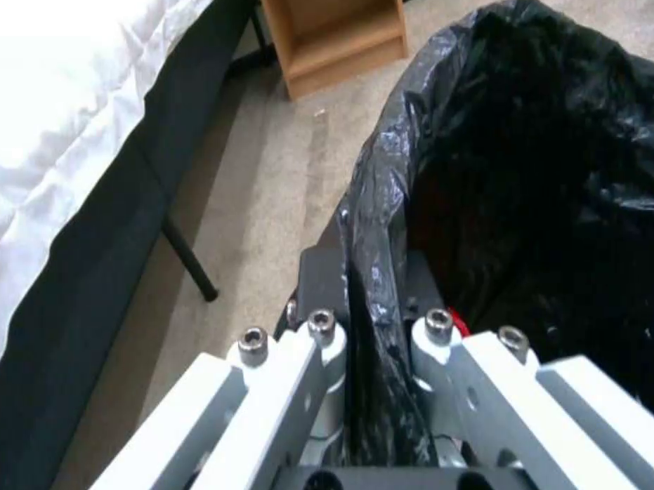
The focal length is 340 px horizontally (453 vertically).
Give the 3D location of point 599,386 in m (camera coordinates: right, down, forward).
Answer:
(0.057, 0.022, 0.072)

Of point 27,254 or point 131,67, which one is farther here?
point 131,67

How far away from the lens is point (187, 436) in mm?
67

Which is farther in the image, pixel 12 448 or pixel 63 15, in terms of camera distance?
pixel 63 15

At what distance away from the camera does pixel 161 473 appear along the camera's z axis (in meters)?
0.061

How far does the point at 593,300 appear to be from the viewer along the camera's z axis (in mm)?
205

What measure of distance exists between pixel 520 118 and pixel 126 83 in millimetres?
473

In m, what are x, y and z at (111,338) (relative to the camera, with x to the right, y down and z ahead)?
(-0.277, 0.090, 0.439)

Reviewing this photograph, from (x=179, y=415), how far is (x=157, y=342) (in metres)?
0.743

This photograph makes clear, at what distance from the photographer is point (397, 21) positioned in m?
1.073

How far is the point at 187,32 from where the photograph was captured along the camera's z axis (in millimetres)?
742

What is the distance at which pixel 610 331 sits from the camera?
20.4 centimetres

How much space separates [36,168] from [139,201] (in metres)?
0.200

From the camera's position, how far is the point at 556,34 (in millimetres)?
143

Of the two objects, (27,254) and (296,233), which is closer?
(27,254)

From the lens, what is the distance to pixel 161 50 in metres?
0.581

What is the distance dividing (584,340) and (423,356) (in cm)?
18.7

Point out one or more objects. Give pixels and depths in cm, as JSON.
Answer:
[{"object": "bin", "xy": [538, 166], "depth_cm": 18.4}]
